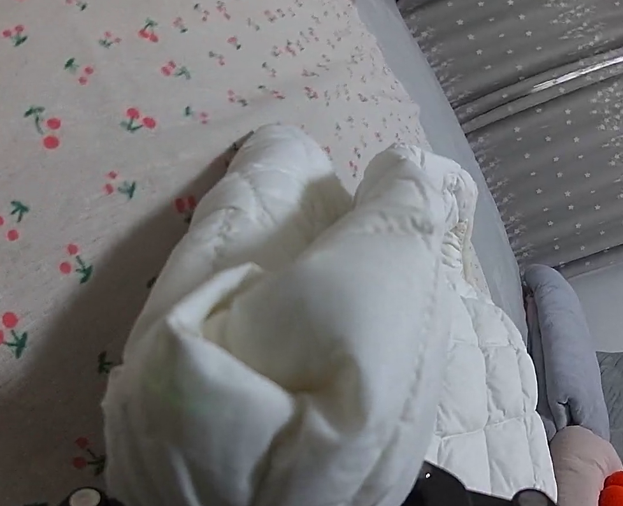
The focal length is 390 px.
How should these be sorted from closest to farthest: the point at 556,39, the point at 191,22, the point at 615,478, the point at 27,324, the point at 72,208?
the point at 27,324 → the point at 72,208 → the point at 191,22 → the point at 615,478 → the point at 556,39

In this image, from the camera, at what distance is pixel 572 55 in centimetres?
172.0

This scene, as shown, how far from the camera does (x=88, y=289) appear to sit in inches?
3.80

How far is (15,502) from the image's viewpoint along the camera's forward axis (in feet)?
0.19

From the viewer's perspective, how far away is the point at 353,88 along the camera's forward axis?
0.35 meters

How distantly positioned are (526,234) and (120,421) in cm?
267.7

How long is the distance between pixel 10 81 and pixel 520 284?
1.58 m

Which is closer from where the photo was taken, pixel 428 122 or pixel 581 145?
pixel 428 122

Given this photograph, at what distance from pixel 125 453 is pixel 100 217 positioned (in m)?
0.07

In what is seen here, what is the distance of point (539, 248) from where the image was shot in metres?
2.30

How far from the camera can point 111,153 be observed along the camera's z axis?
11.7 cm

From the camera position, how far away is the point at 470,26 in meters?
1.90

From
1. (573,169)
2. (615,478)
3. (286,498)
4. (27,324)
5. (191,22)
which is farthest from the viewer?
(573,169)

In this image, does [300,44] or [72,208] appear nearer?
[72,208]

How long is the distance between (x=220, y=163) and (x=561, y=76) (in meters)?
2.45

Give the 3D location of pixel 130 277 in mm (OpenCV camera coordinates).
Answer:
(-55, 6, 110)

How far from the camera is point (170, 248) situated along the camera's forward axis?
0.13 m

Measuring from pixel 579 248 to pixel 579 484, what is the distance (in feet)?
6.58

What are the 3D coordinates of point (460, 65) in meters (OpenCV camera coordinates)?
(0.877, -1.140, 2.026)

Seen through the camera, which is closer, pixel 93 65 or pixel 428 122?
pixel 93 65

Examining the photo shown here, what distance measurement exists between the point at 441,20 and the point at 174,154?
240.5 centimetres

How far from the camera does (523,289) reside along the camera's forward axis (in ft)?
4.61

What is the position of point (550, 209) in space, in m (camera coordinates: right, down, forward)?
(1.530, -0.318, 2.175)
